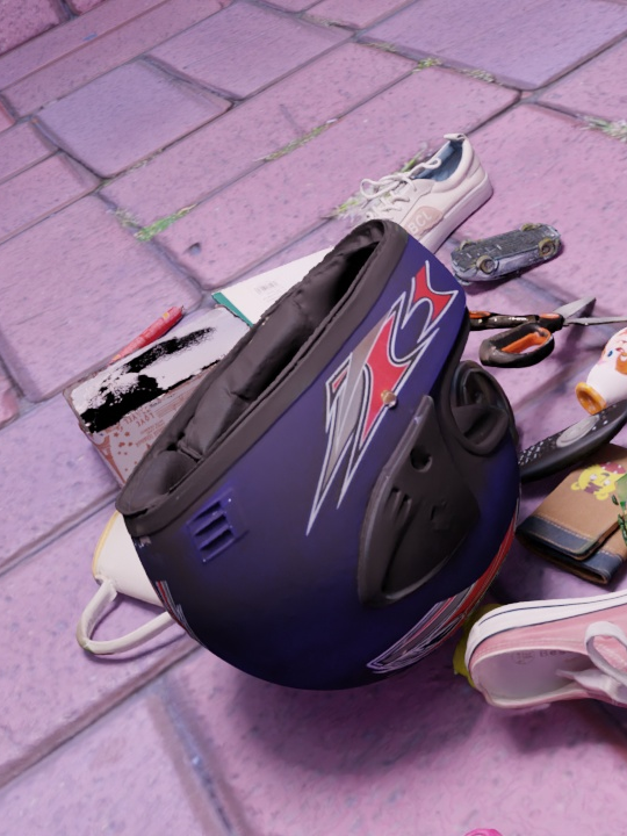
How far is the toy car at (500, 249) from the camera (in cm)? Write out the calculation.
Endpoints: (452, 269), (561, 237)
Real size ≈ 11.9 cm
Apparent size = √((561 - 452)² + (269 - 237)²) = 114 px
Focal length ≈ 1070 px
Distance from the camera = focal length · real size / apparent size = 1070 · 11.9 / 114 = 111.7 cm
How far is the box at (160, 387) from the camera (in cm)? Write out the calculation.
Endpoints: (226, 308), (103, 460)
Real size ≈ 19.0 cm
Apparent size = √((226 - 103)² + (460 - 308)²) = 196 px
Distance from the camera = focal length · real size / apparent size = 1070 · 19.0 / 196 = 103.7 cm
